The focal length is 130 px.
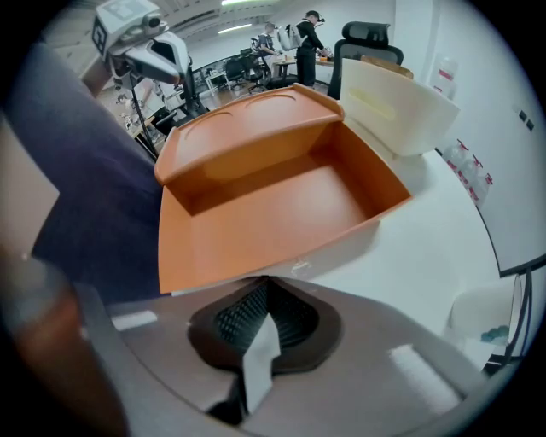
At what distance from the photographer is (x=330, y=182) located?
159 millimetres

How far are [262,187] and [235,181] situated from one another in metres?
0.04

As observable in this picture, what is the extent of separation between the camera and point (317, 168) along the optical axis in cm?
17.0

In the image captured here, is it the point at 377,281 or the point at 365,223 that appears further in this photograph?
the point at 377,281

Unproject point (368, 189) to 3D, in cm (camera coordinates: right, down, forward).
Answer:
(11.8, -3.0, 13.6)

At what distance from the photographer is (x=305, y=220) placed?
0.14m

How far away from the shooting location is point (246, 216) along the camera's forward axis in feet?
0.51

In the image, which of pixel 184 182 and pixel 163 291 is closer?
pixel 163 291

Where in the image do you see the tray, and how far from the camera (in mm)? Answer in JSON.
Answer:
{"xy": [273, 205], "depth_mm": 157}

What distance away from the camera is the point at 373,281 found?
106 mm

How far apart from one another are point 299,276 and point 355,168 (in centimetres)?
14.9

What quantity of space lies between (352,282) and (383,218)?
0.09 meters

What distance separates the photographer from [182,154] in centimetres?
13.7

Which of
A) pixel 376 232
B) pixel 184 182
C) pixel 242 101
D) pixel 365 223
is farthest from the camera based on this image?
pixel 242 101

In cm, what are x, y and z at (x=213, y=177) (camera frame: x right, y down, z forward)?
(-8.2, -5.0, 16.5)

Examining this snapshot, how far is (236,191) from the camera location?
0.17 m

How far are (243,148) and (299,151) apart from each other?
3.18 inches

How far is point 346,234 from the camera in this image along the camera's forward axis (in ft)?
0.28
